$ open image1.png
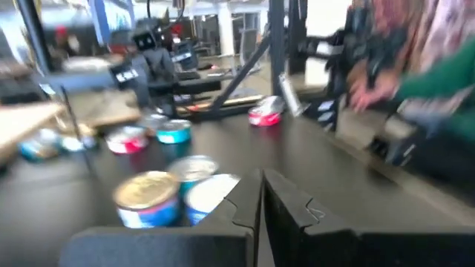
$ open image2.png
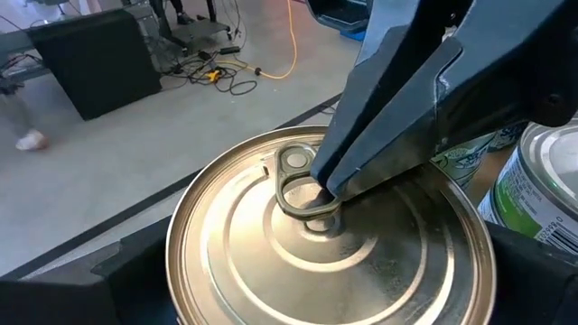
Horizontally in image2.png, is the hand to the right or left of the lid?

left

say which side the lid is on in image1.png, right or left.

left

